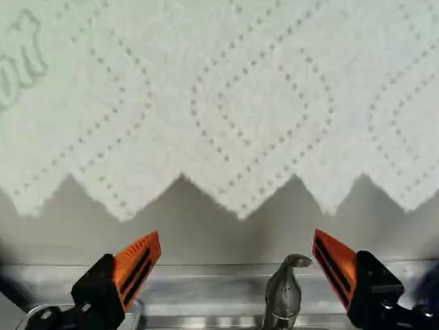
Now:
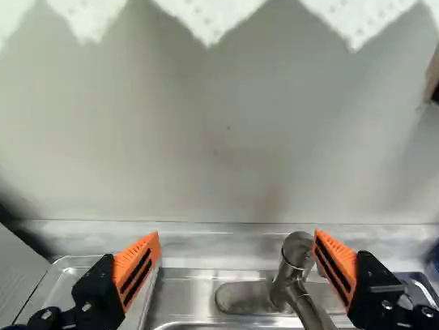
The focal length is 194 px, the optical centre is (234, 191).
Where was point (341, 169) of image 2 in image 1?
[320, 211]
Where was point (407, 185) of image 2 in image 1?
[385, 224]
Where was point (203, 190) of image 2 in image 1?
[188, 233]
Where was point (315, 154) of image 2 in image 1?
[294, 198]
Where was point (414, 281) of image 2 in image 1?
hidden
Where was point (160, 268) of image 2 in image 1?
[141, 317]
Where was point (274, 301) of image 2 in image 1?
out of view
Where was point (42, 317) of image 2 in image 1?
on the gripper
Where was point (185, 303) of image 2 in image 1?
out of view
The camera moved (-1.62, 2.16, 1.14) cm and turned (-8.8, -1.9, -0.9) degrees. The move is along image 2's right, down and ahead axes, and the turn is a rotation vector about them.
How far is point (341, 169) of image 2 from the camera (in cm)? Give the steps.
In image 1: (320, 211)
Lens distortion: small
Corrected for the turn = (320, 211) rotated by (8.8, 1.9, 0.9) degrees = (327, 183)
Shift in x = 327 - 341 = -14 px
Pixels from centre = 327 - 234 = 93 px
Depth = (focal length * move right - pixels from centre * move ahead) / shift = (194 * (-1.62) - 93 * 1.14) / (-14) = (-314.28 - 106.02) / (-14) = -420.3 / (-14) = 30.0 cm
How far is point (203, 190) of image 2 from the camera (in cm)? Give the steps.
In image 1: (188, 233)
Lens distortion: small
Corrected for the turn = (188, 233) rotated by (8.8, 1.9, 0.9) degrees = (195, 202)
Shift in y = 202 - 190 = 12 px
Pixels from centre = 202 - 191 = 11 px
Depth = (focal length * move down - pixels from centre * move ahead) / shift = (194 * 2.16 - 11 * 1.14) / 12 = (419.04 - 12.54) / 12 = 406.5 / 12 = 33.9 cm
